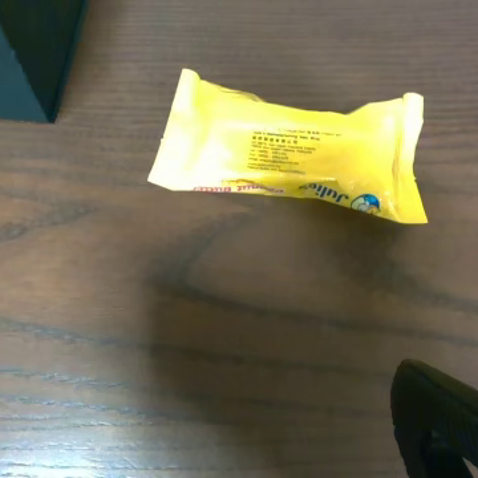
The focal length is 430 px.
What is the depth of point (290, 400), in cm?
18.6
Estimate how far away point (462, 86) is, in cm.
23.7
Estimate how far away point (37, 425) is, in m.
0.185
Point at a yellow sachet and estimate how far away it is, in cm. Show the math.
Location: (292, 148)
Endpoints: (163, 132), (414, 159)
Size in the image = sqrt((414 - 163)^2 + (159 - 132)^2) = 252 px
Actual size ≈ 12.1 cm
Depth = focal length * actual size / size in the image = 430 * 12.1 / 252 = 20.6 cm
